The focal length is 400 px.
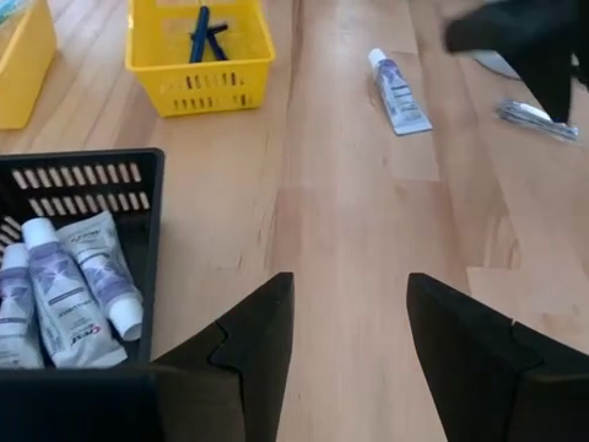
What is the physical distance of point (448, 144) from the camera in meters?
0.351

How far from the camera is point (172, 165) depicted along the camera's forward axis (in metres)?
0.322

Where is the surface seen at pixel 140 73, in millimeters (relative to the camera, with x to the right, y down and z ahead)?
(-116, -112, 306)

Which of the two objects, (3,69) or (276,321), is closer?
(276,321)

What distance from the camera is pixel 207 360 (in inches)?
2.48

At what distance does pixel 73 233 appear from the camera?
26.3 cm

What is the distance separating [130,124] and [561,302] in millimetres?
363

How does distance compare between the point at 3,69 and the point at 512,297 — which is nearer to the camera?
the point at 512,297

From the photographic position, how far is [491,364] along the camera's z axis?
0.208 ft

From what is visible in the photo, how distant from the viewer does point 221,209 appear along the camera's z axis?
0.298 metres

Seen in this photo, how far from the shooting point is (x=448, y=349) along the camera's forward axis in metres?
0.079

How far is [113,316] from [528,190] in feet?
1.054

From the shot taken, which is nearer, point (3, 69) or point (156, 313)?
point (156, 313)

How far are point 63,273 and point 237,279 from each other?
0.100 m

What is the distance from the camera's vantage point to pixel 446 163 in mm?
336

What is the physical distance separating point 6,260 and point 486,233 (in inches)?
12.63

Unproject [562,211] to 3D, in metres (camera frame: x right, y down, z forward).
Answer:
(0.219, -0.008, 0.311)

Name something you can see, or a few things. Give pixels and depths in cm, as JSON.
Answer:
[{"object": "small silvery sachet", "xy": [531, 117], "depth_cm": 36.8}, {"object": "white-and-blue tube", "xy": [398, 95], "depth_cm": 36.7}]
